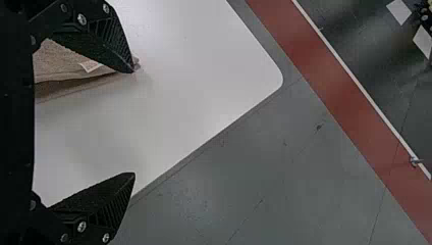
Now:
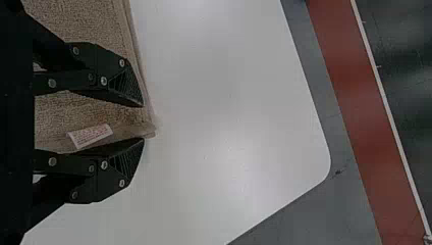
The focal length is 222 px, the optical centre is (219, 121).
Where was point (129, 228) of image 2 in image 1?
[141, 128]
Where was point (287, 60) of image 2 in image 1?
[222, 10]
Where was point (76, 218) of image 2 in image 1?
[102, 125]
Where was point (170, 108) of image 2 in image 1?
[144, 50]
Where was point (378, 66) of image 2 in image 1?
[320, 29]
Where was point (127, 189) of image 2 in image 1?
[131, 104]
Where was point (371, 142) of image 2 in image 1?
[337, 93]
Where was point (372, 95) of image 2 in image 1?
[324, 54]
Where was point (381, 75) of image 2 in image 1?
[326, 35]
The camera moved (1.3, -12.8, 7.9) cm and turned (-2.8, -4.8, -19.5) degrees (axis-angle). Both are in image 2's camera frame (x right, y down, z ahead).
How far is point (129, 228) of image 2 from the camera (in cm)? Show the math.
In image 1: (141, 128)
Lens distortion: small
Without the rotation = (141, 128) rotated by (2.8, 4.8, 19.5) degrees = (165, 95)
Disparity in y = 95 - 228 = -133 px
Pixels from centre = 95 - 121 = -26 px
Depth = (focal length · move down - pixels from centre · move ahead) / disparity = (222 · (-12.8) - (-26) · 7.9) / (-133) = (-2841.6 - (-205.4)) / (-133) = -2636.2 / (-133) = 19.8 cm
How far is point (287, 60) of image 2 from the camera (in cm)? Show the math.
In image 1: (222, 10)
Lens distortion: small
Without the rotation = (222, 10) rotated by (2.8, 4.8, 19.5) degrees = (281, 6)
Disparity in y = 6 - 60 = -54 px
Pixels from centre = 6 - 121 = -115 px
Depth = (focal length · move down - pixels from centre · move ahead) / disparity = (222 · (-12.8) - (-115) · 7.9) / (-54) = (-2841.6 - (-908.5)) / (-54) = -1933.1 / (-54) = 35.8 cm
